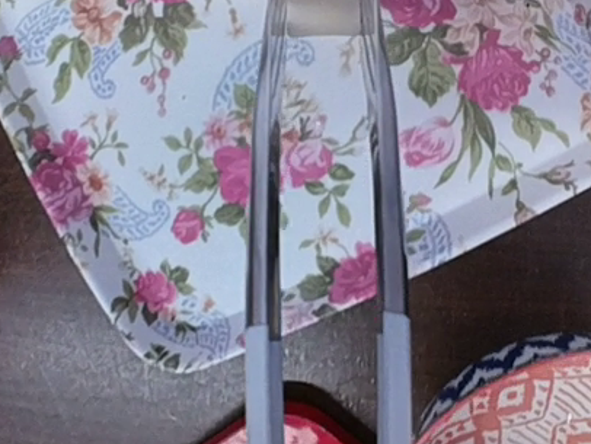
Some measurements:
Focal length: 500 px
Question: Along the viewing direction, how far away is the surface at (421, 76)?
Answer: 6.1 inches

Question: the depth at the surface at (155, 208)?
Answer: 7.1 inches

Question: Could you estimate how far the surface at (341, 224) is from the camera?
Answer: 6.8 inches

